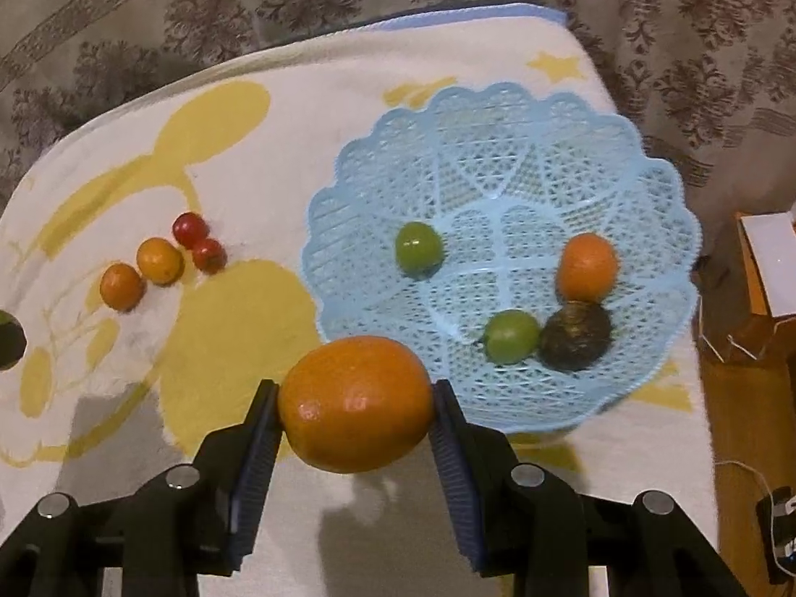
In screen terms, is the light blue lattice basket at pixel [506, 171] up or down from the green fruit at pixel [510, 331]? up
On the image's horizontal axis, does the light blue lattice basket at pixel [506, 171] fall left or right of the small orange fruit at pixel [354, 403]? right
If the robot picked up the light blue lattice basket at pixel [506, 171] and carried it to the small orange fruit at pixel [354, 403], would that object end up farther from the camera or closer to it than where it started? closer
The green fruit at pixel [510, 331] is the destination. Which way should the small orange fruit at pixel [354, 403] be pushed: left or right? right
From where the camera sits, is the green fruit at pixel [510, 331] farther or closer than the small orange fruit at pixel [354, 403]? farther
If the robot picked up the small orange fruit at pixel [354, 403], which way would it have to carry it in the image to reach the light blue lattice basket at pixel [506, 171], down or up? up
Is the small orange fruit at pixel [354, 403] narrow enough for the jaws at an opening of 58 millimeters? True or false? true
